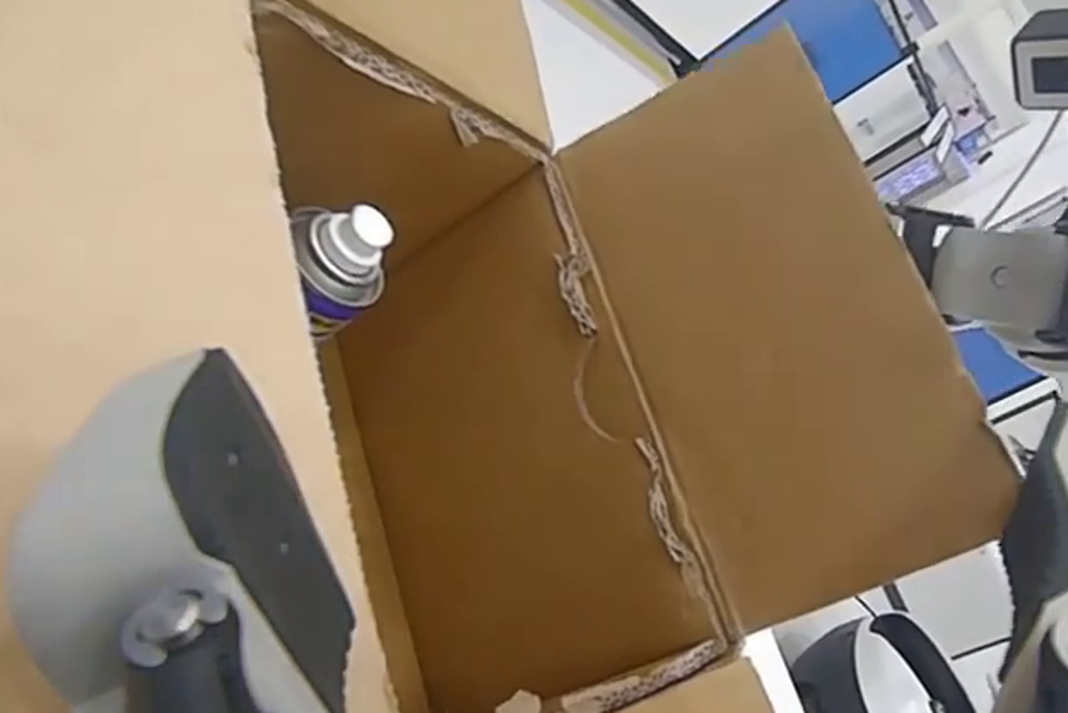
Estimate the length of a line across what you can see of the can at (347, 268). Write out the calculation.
True size: about 4.2 cm
Opposite edges: (338, 210), (356, 316)
Size in pixels = sqrt((356 - 338)^2 + (316 - 210)^2) = 108 px
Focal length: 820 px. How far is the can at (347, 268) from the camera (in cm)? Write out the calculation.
Depth = focal length * true size / size in pixels = 820 * 4.2 / 108 = 31.9 cm
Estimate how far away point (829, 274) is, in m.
0.333
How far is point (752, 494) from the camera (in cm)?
33.1
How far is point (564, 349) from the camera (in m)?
0.368
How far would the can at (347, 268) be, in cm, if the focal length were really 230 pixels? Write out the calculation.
Depth = focal length * true size / size in pixels = 230 * 4.2 / 108 = 8.9 cm
